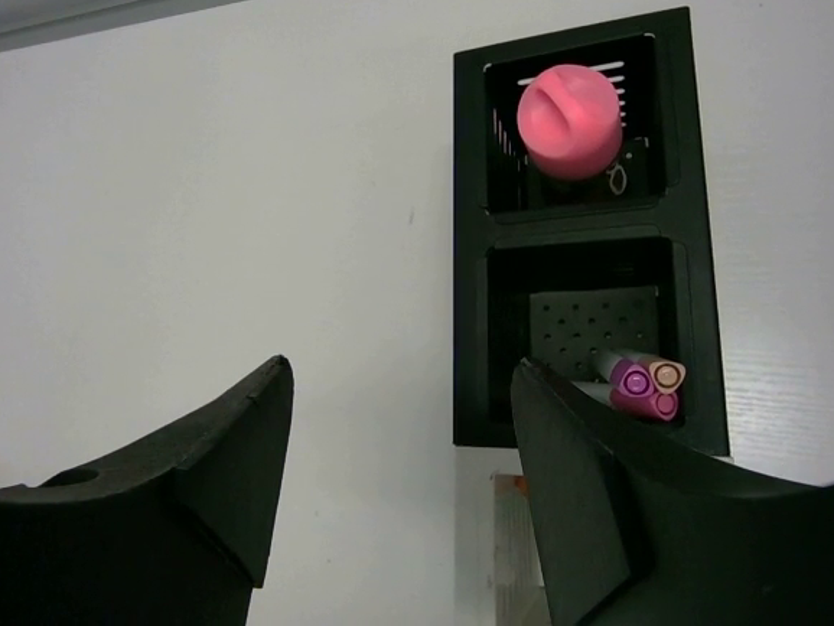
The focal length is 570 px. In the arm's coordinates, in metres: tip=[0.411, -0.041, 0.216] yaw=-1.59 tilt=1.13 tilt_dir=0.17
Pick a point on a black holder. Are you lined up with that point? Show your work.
Black holder: at (570, 271)
Spot straight below the gripper: (493, 389)
Gap right in the image ~ 0.030 m
Gap up in the image ~ 0.063 m
Image right, in the arm's axes = (cos(yaw), sin(yaw)) = (cos(-1.59), sin(-1.59)) = (-0.019, -1.000)
Image up, in the arm's axes = (-sin(yaw), cos(yaw)) = (1.000, -0.019)
Move = gap right * image right + gap up * image up = 0.030 * (-0.019, -1.000) + 0.063 * (1.000, -0.019) = (0.062, -0.031) m
Goal = tip + move = (0.411, -0.041) + (0.062, -0.031) = (0.473, -0.072) m
Length of the move = sqrt(0.062**2 + (-0.031)**2) = 0.069 m
Lined up (within 0.02 m)? 0.069 >= 0.02, so no
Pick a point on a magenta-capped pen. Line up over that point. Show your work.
Magenta-capped pen: at (619, 369)
Spot straight below the gripper: (493, 389)
Gap right in the image ~ 0.051 m
Gap up in the image ~ 0.006 m
Image right, in the arm's axes = (cos(yaw), sin(yaw)) = (cos(-1.59), sin(-1.59)) = (-0.019, -1.000)
Image up, in the arm's axes = (-sin(yaw), cos(yaw)) = (1.000, -0.019)
Move = gap right * image right + gap up * image up = 0.051 * (-0.019, -1.000) + 0.006 * (1.000, -0.019) = (0.005, -0.051) m
Goal = tip + move = (0.411, -0.041) + (0.005, -0.051) = (0.416, -0.092) m
Length of the move = sqrt(0.005**2 + (-0.051)**2) = 0.051 m
Lined up already (within 0.02 m)? 0.051 >= 0.02, so no
